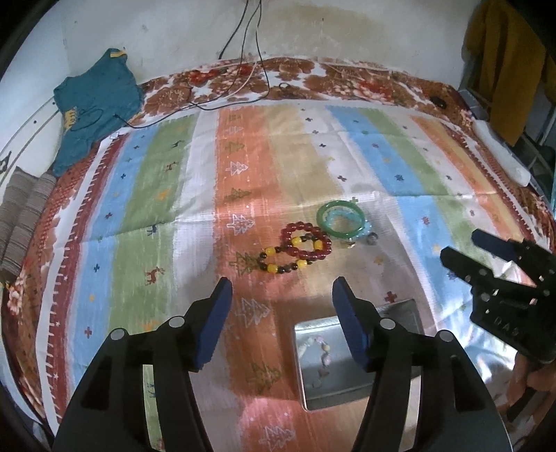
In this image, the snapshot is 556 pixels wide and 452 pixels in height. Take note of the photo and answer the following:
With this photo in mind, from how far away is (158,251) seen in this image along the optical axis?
280 millimetres

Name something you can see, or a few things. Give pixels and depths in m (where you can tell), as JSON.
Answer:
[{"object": "striped cloth", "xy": [156, 194], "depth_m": 0.345}, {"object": "teal garment", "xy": [93, 104]}, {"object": "pale bead bracelet", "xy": [325, 351]}, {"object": "light blue bracelet", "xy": [366, 230]}, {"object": "metal tray", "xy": [347, 389], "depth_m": 0.192}, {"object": "yellow-and-dark bead bracelet", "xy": [281, 262]}]

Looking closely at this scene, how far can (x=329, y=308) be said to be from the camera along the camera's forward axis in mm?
255

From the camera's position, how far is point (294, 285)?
27.1 cm

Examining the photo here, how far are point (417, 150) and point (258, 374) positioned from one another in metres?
0.61

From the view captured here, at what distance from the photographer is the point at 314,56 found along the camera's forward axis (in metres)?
0.70

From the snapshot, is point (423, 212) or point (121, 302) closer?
point (121, 302)

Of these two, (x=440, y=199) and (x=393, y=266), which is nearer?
(x=393, y=266)

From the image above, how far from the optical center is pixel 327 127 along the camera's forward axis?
19.10 inches

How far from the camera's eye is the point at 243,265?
0.919ft

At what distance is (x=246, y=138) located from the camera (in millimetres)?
439

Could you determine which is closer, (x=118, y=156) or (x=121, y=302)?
(x=121, y=302)

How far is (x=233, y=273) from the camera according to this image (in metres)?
0.27

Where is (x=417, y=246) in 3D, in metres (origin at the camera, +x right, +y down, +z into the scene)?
(0.228, 0.028, 0.306)

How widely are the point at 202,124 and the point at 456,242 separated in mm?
639

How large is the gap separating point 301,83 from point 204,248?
0.67 m

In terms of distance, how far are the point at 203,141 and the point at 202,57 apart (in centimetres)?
58.8

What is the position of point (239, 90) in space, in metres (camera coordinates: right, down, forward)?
(-0.139, -0.456, 0.589)
